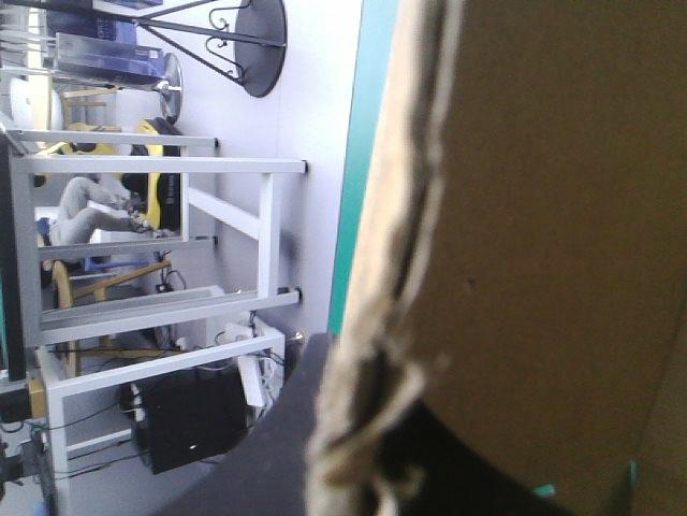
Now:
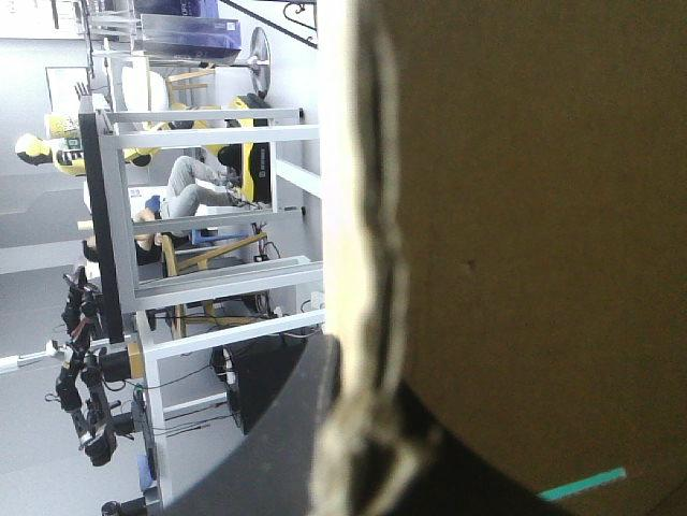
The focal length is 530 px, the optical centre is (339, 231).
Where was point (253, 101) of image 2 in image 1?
[162, 126]
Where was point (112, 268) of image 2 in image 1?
[16, 297]
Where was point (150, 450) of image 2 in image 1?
[51, 496]
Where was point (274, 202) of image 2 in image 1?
[185, 230]
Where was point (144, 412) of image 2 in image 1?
[43, 454]
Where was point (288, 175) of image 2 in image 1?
[201, 204]
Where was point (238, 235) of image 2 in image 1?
[136, 263]
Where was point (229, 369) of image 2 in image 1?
[137, 405]
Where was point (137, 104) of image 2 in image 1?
[30, 121]
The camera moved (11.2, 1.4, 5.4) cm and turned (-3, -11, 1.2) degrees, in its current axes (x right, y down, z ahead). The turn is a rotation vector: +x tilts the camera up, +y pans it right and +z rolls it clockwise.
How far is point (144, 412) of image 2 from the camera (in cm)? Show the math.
Match in image 1: (43, 454)
Lens distortion: small
Corrected for the turn = (43, 454) rotated by (3, 11, -1.2) degrees = (173, 410)
Parallax in x = 173 - 144 = 29 px
Pixels from centre = 173 - 339 = -166 px
Depth = (focal length * move right - pixels from centre * move ahead) / parallax = (530 * 11.2 - (-166) * 5.4) / 29 = (5936 - (-896.4)) / 29 = 6832.4 / 29 = 235.6 cm
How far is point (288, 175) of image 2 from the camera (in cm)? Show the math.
Match in image 1: (201, 204)
Lens distortion: small
Corrected for the turn = (201, 204) rotated by (3, 11, -1.2) degrees = (305, 179)
Parallax in x = 305 - 288 = 17 px
Pixels from centre = 305 - 339 = -34 px
Depth = (focal length * move right - pixels from centre * move ahead) / parallax = (530 * 11.2 - (-34) * 5.4) / 17 = (5936 - (-183.6)) / 17 = 6119.6 / 17 = 360.0 cm
